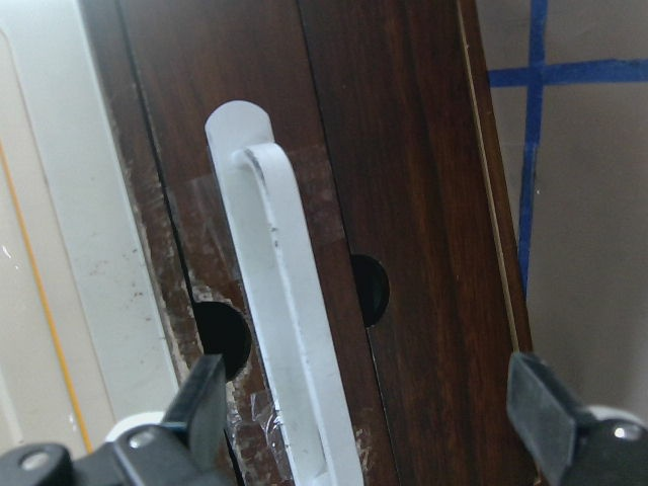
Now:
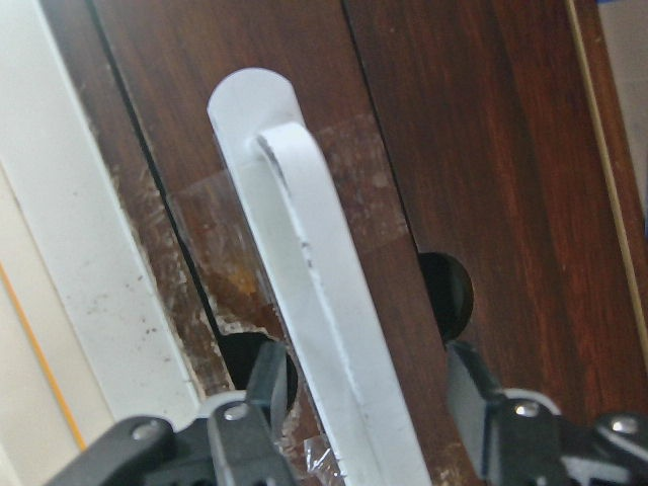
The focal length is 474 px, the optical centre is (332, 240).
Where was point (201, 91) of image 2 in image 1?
[201, 113]
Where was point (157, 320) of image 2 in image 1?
[144, 286]
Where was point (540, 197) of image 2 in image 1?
[442, 222]
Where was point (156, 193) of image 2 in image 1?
[158, 185]
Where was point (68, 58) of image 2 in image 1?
[102, 75]
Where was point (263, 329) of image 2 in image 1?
[229, 300]
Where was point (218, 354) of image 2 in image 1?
[191, 316]
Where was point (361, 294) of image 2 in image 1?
[312, 270]
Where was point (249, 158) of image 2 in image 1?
[233, 166]
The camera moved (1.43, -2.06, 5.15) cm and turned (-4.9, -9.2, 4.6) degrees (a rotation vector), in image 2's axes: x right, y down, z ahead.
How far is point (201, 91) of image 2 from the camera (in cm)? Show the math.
In image 1: (201, 113)
Lens distortion: small
Corrected for the turn = (201, 113) rotated by (4.9, 9.2, -4.6) degrees = (267, 81)
Disparity in x = 267 - 201 = 66 px
Pixels from centre = 267 - 332 = -65 px
Depth = (focal length * move right - pixels from centre * move ahead) / disparity = (474 * 1.43 - (-65) * 5.15) / 66 = (677.82 - (-334.75)) / 66 = 1012.57 / 66 = 15.3 cm
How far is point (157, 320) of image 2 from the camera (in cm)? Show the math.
In image 1: (144, 286)
Lens distortion: small
Corrected for the turn = (144, 286) rotated by (4.9, 9.2, -4.6) degrees = (231, 255)
Disparity in x = 231 - 157 = 74 px
Pixels from centre = 231 - 332 = -101 px
Depth = (focal length * move right - pixels from centre * move ahead) / disparity = (474 * 1.43 - (-101) * 5.15) / 74 = (677.82 - (-520.15)) / 74 = 1197.97 / 74 = 16.2 cm
